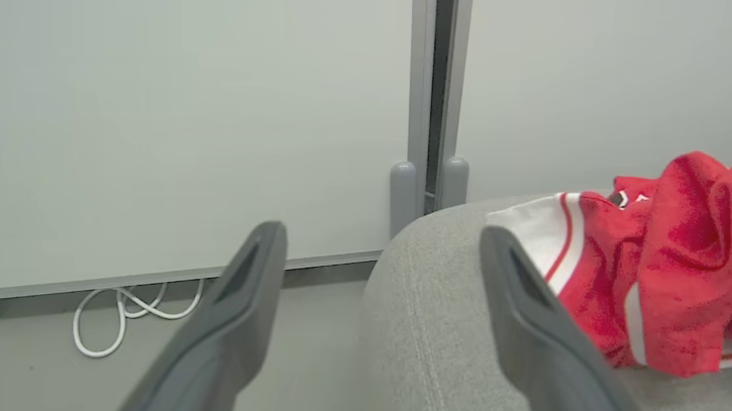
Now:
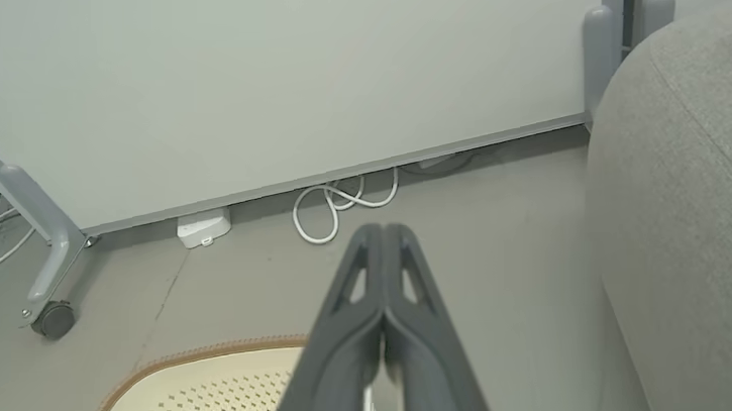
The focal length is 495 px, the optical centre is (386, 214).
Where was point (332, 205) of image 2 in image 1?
[122, 311]
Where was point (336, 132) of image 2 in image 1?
[134, 238]
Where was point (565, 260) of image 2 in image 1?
[350, 399]
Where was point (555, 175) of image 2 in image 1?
[359, 305]
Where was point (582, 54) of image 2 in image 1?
[389, 198]
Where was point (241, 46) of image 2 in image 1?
[32, 138]
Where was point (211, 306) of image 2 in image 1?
out of view
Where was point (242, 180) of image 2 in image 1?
[15, 274]
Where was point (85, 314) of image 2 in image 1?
out of view
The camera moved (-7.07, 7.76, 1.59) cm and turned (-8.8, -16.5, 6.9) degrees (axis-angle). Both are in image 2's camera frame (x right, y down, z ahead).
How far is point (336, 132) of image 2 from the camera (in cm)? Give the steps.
Match in image 1: (134, 238)
Lens distortion: small
With the camera's turn undone = (134, 238) rotated by (8.8, 16.5, -6.9) degrees = (294, 182)
Parallax in y = 182 - 132 = 50 px
Pixels from centre = 182 - 214 = -32 px
Depth = (focal length * move down - pixels from centre * move ahead) / parallax = (495 * 7.76 - (-32) * 1.59) / 50 = (3841.2 - (-50.88)) / 50 = 3892.08 / 50 = 77.8 cm
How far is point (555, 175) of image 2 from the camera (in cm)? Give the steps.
Match in image 1: (359, 305)
Lens distortion: small
With the camera's turn undone = (359, 305) rotated by (8.8, 16.5, -6.9) degrees = (510, 223)
Parallax in y = 223 - 175 = 48 px
Pixels from centre = 223 - 214 = 9 px
Depth = (focal length * move down - pixels from centre * move ahead) / parallax = (495 * 7.76 - 9 * 1.59) / 48 = (3841.2 - 14.31) / 48 = 3826.89 / 48 = 79.7 cm
